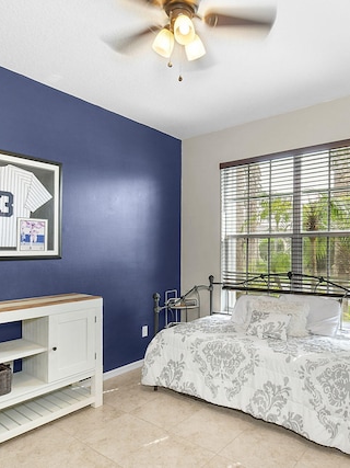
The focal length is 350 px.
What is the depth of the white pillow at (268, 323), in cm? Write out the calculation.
Edges: (248, 322), (287, 328)
True size ≈ 33.7 cm
Apparent size = √((287 - 248)² + (328 - 322)²) = 39 px
Depth = focal length × true size / apparent size = 350 × 33.7 / 39 = 302.4 cm
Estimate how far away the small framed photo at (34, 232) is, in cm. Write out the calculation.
Edges: (32, 218), (32, 251)
True size ≈ 27.8 cm
Apparent size = 251 - 218 = 33 px
Depth = focal length × true size / apparent size = 350 × 27.8 / 33 = 294.8 cm
